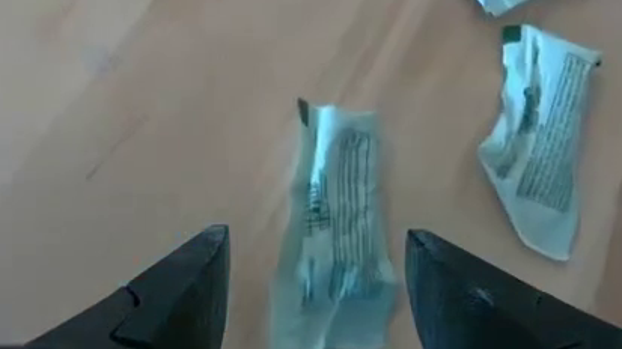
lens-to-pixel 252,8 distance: 13 cm.
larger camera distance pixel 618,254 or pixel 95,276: Pixel 618,254.
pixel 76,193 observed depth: 11 cm.
